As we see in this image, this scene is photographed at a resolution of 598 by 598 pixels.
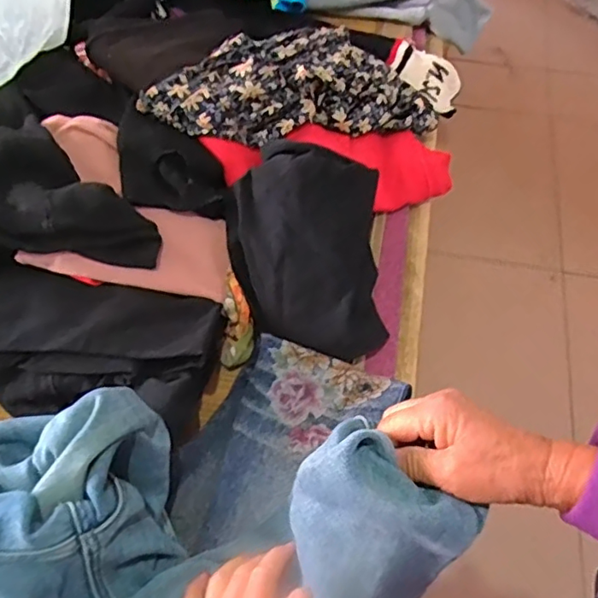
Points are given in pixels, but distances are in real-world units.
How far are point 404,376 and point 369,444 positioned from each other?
0.310 m

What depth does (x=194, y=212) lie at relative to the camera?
660 mm

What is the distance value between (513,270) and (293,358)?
1.064 meters

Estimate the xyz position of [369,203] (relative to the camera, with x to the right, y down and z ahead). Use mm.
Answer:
(82, -110, 665)

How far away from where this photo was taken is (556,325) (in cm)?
147.1

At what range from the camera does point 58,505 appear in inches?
16.58

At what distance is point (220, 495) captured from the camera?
554 mm

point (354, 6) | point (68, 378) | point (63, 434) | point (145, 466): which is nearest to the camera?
point (63, 434)

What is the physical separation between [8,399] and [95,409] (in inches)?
8.39

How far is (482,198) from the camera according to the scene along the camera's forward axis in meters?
1.674

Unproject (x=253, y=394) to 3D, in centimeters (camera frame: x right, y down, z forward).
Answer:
(-4.7, 9.8, 59.1)

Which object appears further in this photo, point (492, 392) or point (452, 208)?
point (452, 208)

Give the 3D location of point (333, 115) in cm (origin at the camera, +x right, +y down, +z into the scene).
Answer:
(4.7, -24.8, 77.6)

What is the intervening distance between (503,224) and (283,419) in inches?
49.71

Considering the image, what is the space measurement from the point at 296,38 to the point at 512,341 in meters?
0.993

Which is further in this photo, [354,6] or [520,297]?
[520,297]

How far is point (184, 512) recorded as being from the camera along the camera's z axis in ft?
1.820

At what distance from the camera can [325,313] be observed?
0.615 metres

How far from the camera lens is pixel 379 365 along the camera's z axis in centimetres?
64.5

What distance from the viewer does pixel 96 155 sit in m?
0.653

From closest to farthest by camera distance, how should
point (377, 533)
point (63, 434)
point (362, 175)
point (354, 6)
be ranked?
point (377, 533)
point (63, 434)
point (362, 175)
point (354, 6)

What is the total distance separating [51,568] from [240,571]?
138 millimetres

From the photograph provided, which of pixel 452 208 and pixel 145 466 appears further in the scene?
pixel 452 208
